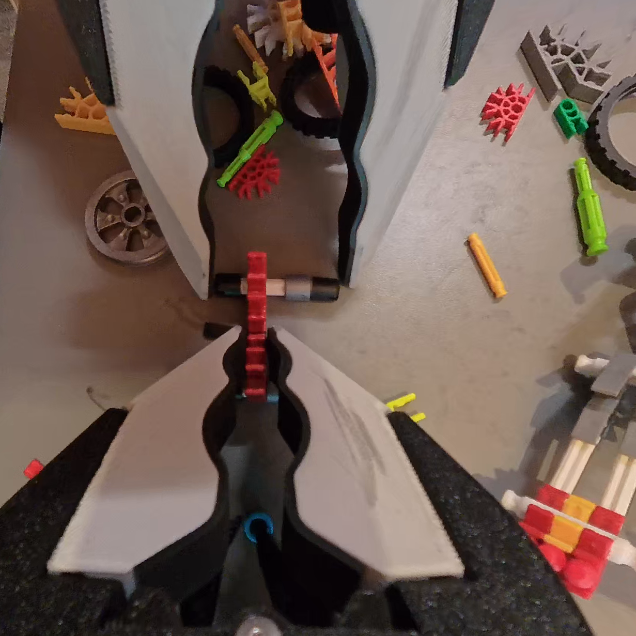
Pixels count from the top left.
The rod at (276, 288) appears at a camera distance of 154 mm.
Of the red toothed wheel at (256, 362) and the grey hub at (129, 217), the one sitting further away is the grey hub.
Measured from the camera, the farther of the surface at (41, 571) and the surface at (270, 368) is the surface at (270, 368).
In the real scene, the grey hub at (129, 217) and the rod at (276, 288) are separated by 68 mm, point to point.
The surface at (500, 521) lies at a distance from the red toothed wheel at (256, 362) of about 82 mm.
